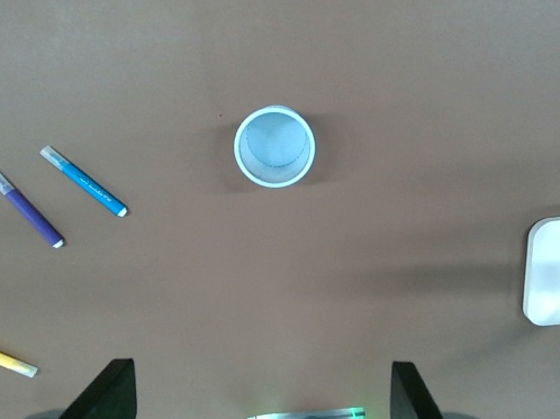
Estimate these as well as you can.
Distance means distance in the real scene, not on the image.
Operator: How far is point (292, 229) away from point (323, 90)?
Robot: 0.194 metres.
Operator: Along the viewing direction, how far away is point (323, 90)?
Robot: 0.560 metres.
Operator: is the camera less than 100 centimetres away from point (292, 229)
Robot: Yes.
